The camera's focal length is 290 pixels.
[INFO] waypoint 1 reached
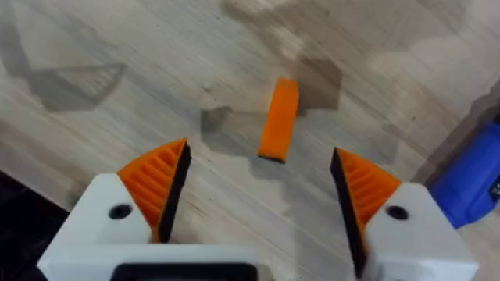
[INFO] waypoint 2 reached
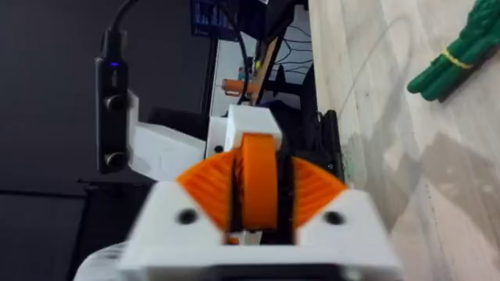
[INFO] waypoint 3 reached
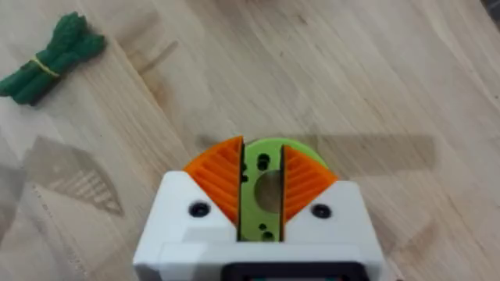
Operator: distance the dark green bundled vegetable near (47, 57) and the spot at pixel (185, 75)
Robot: I'd say 11.7 cm.
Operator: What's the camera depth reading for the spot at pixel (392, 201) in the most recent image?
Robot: The spot at pixel (392, 201) in the most recent image sits about 23.6 cm away.
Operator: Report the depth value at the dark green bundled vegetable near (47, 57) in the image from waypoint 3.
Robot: Its depth is about 24.6 cm.
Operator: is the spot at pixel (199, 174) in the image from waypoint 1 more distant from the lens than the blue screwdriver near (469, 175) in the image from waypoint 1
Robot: yes
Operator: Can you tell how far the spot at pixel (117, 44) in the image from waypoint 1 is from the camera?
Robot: Around 27.5 cm.
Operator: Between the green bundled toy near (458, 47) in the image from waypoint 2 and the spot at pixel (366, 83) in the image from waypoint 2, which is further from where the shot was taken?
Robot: That's the spot at pixel (366, 83) in the image from waypoint 2.
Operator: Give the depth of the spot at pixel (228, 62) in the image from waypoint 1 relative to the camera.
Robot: Around 26.7 cm.
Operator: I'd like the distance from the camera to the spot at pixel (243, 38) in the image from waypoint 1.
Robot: I'd say 25.9 cm.
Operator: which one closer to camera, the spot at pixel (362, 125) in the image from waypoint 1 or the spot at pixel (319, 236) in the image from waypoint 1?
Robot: I'd say the spot at pixel (362, 125) in the image from waypoint 1.
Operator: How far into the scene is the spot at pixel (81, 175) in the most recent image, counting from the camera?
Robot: Its depth is about 25.8 cm.
